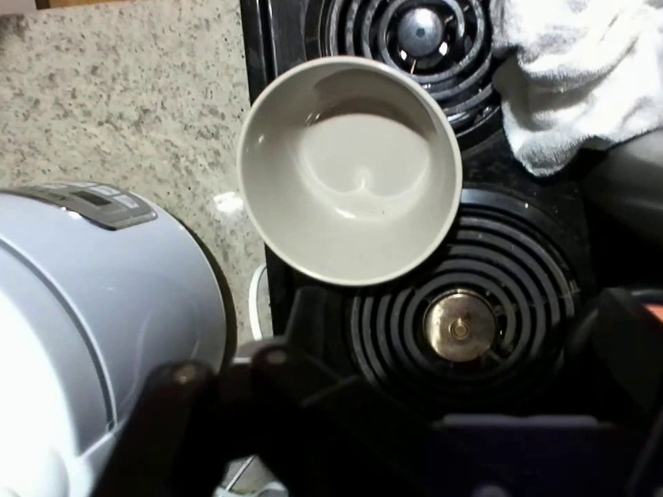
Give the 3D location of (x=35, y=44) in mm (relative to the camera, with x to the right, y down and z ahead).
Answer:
(-285, -198, 510)

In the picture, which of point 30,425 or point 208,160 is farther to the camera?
point 208,160

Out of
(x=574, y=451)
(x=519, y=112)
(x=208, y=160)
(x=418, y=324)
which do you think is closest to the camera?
(x=574, y=451)

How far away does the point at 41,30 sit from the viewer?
1.662 feet

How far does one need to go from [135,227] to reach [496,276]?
0.297 m

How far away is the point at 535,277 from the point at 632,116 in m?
0.145

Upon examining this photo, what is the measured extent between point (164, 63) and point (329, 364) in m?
0.318

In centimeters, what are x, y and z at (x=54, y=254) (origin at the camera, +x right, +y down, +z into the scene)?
(-17.5, 0.4, 33.3)

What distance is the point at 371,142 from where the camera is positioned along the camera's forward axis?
40.2cm

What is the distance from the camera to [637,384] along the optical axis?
0.130 metres

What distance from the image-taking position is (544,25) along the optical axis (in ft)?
0.937

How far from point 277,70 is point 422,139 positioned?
0.135 metres

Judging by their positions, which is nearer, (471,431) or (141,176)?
(471,431)

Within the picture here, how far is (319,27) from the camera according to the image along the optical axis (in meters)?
0.406

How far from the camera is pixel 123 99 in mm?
498

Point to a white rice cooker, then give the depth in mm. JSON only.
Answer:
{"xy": [144, 261], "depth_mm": 401}

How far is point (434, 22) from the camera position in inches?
15.16

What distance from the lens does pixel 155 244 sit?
1.389 ft

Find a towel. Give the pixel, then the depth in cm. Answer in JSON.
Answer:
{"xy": [601, 76], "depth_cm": 30.3}
